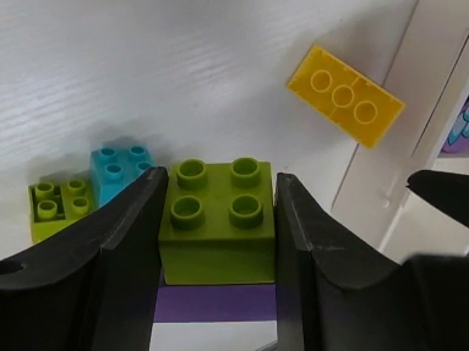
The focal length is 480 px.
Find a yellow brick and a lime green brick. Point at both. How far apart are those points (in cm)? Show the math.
Yellow brick: at (325, 81), depth ≈ 27.8 cm
Lime green brick: at (216, 239), depth ≈ 12.7 cm
Difference across the image ≈ 8.0 cm
Depth difference = 27.8 - 12.7 = 15.1 cm
Distance = √(difference across the image² + depth difference²) = √(8.0² + 15.1²) = 17.1 cm
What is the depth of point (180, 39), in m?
0.247
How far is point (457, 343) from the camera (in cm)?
3.1
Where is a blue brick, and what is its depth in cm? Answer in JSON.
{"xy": [115, 166], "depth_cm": 24.7}
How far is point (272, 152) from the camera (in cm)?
31.3
